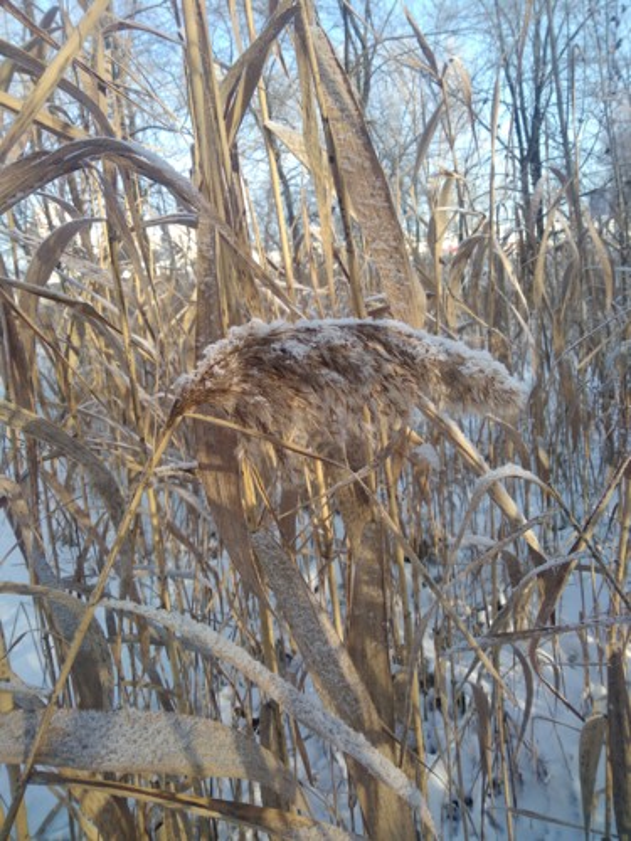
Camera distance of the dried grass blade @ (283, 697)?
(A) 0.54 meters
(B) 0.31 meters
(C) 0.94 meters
A
